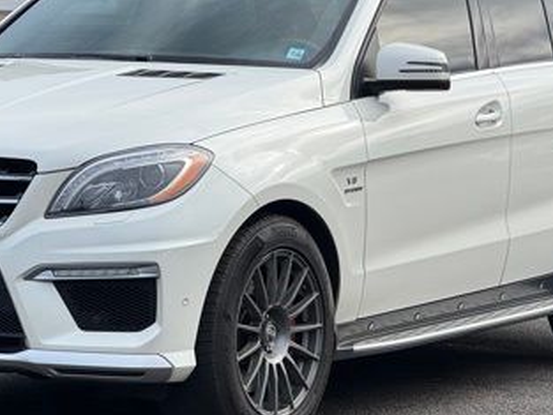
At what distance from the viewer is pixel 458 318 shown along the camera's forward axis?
7982 mm

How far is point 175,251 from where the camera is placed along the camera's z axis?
253 inches

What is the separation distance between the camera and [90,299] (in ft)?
21.1

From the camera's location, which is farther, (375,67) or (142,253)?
(375,67)

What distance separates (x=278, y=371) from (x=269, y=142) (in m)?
0.79

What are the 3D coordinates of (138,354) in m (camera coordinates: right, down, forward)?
(-0.43, 0.46, 6.41)

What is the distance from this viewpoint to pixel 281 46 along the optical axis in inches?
296

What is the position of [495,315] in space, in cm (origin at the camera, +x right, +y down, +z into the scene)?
(87, 43, 817)

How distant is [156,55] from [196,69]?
30 cm

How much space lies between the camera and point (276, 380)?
6.94m

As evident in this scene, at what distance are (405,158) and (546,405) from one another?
4.12 feet

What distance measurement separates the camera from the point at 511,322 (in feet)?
27.2

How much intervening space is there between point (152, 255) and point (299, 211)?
83 cm

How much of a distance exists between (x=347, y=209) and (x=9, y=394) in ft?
5.50

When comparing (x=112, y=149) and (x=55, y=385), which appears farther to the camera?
(x=55, y=385)

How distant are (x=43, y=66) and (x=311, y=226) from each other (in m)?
1.21

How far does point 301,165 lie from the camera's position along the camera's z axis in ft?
22.8

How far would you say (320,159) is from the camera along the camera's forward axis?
7069mm

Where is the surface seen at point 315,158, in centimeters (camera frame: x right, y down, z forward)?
(13, -17, 704)

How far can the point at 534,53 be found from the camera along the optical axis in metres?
8.63
